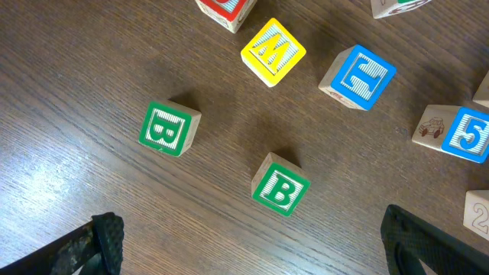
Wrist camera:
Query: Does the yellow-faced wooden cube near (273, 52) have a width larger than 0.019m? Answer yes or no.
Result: Yes.
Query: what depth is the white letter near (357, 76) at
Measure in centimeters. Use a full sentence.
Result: Along the camera's viewing axis, the white letter near (357, 76) is 15cm out.
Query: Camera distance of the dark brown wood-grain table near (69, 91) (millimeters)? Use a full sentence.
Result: Measured from the camera, the dark brown wood-grain table near (69, 91) is 194mm away.
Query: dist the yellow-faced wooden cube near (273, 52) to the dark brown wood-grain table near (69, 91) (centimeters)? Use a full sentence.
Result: The actual distance between the yellow-faced wooden cube near (273, 52) and the dark brown wood-grain table near (69, 91) is close to 16cm.
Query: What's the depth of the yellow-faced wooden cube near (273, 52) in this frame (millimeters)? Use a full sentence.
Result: The distance from the camera to the yellow-faced wooden cube near (273, 52) is 153mm.
